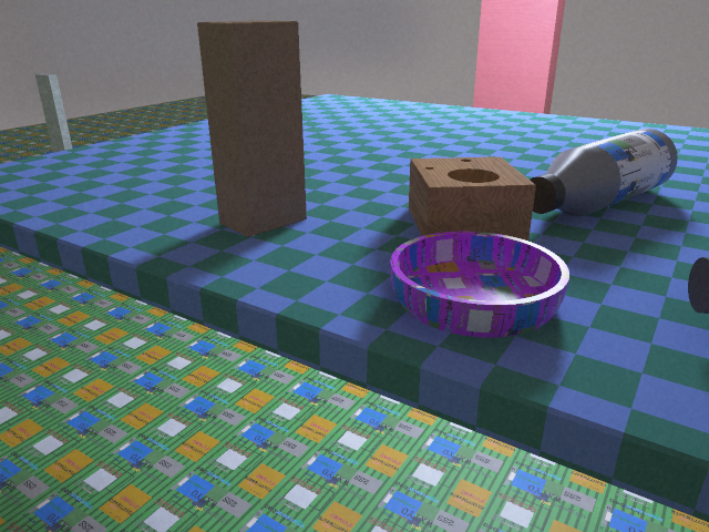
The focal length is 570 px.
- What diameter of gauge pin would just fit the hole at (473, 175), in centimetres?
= 4.0
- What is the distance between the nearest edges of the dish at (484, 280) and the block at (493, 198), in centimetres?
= 3.3
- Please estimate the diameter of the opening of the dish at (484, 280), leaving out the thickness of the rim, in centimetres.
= 9.8
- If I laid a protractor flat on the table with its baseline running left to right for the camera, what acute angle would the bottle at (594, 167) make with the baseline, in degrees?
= 40
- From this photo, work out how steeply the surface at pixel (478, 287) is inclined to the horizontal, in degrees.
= 0
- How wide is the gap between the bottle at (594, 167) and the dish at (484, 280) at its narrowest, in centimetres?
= 7.9
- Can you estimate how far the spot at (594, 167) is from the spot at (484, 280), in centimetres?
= 16.5
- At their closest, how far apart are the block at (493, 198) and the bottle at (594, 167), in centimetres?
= 0.5
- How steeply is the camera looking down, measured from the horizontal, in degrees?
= 25
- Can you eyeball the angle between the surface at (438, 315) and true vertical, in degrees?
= 11
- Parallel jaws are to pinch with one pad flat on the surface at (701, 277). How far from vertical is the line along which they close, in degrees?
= 90
